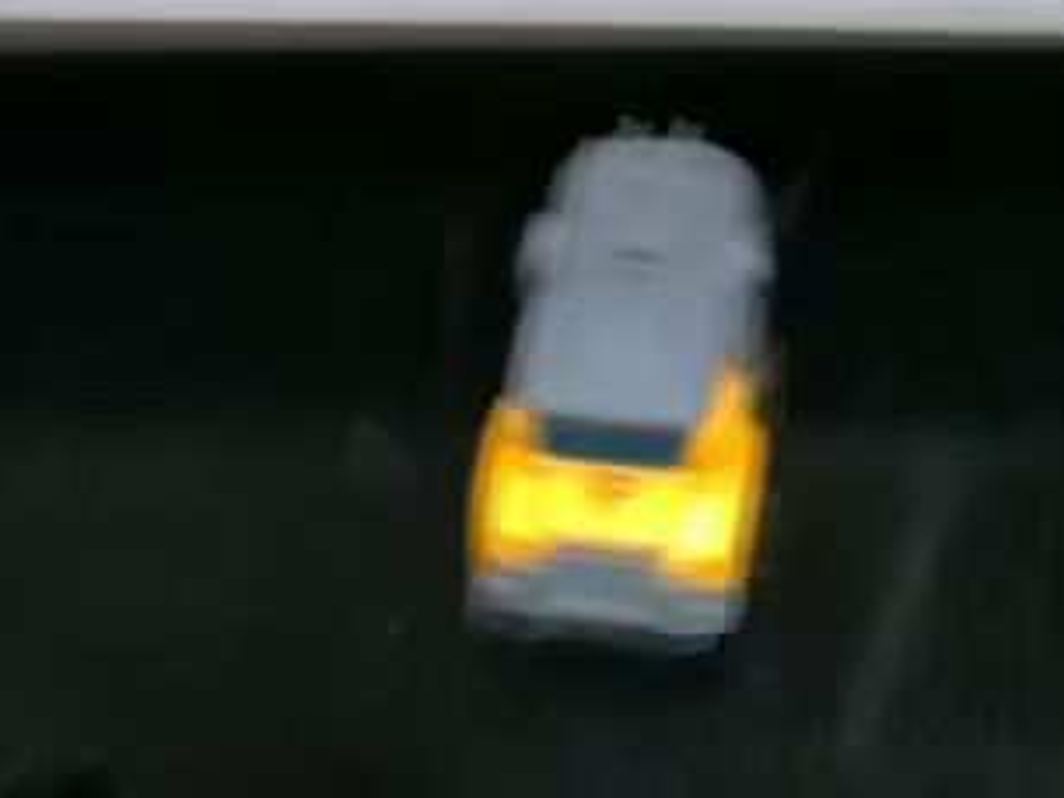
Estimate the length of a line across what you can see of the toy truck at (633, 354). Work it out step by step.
Physical size ≈ 11.5 cm
Edges: (602, 638), (658, 134)
Apparent size = √((658 - 602)² + (638 - 134)²) = 507 px
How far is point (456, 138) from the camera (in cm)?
38.7
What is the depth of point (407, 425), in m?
0.311
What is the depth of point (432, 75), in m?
0.411
